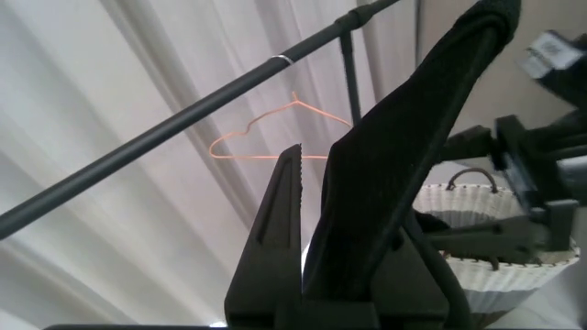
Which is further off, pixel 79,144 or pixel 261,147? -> pixel 261,147
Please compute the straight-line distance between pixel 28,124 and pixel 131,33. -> 0.297 m
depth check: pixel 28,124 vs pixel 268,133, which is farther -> pixel 268,133
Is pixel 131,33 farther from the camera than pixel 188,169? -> no
